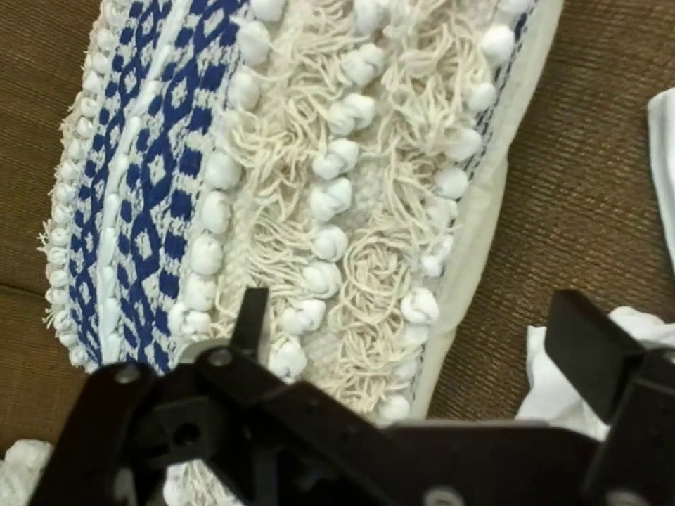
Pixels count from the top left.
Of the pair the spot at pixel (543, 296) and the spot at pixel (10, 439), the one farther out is the spot at pixel (10, 439).
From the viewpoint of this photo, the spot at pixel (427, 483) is 0.07 metres away.
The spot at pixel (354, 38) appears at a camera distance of 0.20 metres.
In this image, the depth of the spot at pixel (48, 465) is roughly 0.08 metres.
